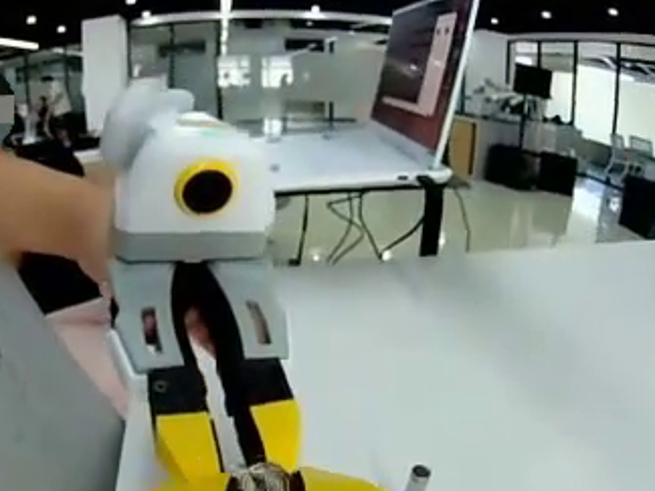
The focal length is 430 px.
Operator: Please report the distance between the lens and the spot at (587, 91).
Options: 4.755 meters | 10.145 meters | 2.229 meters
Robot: 4.755 meters
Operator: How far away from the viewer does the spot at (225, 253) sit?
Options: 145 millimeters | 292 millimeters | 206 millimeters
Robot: 206 millimeters
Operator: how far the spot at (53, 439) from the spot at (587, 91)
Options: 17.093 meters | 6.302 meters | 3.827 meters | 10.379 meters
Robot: 6.302 meters
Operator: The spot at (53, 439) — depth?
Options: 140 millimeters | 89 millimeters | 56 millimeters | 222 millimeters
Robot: 222 millimeters
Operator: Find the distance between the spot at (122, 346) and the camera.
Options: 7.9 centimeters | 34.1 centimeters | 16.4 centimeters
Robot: 16.4 centimeters
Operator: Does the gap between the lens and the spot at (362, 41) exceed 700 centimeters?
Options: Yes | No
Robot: No
